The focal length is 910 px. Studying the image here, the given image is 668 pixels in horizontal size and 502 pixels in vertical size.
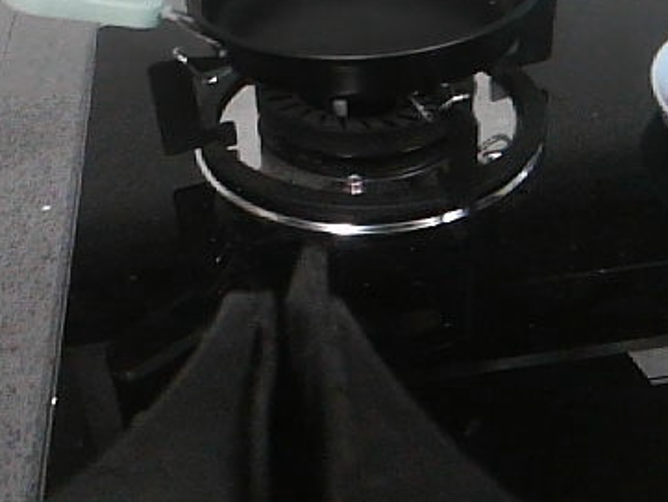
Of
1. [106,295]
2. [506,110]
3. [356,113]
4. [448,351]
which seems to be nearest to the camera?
[448,351]

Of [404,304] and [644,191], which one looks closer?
[404,304]

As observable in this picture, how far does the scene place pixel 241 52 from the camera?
0.368m

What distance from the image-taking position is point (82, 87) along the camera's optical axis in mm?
531

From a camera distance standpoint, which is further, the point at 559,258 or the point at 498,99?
the point at 498,99

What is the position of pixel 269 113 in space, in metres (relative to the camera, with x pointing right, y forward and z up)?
(-0.031, 0.429, 0.065)

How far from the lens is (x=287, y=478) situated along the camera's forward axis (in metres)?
0.099

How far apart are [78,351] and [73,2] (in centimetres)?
14.0

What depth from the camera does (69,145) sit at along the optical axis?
482 millimetres

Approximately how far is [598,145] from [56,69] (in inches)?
12.74

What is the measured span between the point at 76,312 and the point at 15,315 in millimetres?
27

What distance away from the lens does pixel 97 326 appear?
14.60 inches

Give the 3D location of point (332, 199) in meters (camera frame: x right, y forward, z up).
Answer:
(-0.001, 0.403, 0.023)

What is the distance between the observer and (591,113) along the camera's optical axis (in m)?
0.472

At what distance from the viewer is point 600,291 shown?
0.373 meters

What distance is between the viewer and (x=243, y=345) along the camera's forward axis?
10.4cm

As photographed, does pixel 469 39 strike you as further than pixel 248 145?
No

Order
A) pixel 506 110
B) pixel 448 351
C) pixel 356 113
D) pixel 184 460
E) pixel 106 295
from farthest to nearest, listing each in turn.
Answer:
pixel 506 110 → pixel 356 113 → pixel 106 295 → pixel 448 351 → pixel 184 460

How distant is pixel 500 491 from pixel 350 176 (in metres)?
0.342

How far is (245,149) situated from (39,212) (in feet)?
0.343

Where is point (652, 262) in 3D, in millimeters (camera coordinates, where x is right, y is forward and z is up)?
(131, 384, -4)

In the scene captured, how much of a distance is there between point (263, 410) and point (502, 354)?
0.264 meters

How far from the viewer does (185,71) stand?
407mm
